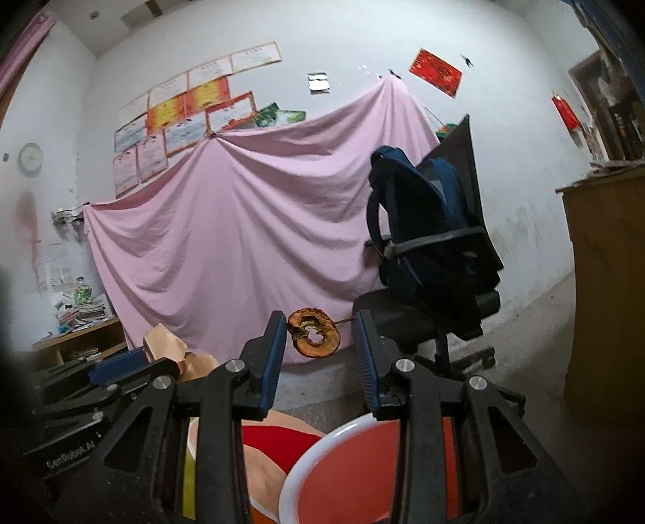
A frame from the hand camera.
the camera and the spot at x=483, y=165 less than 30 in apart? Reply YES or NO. NO
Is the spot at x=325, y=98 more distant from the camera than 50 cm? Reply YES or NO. YES
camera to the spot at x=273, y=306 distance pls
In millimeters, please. 1060 mm
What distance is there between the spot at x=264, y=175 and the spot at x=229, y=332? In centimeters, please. 72.8 cm
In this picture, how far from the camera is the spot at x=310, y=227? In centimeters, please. 106.5 cm
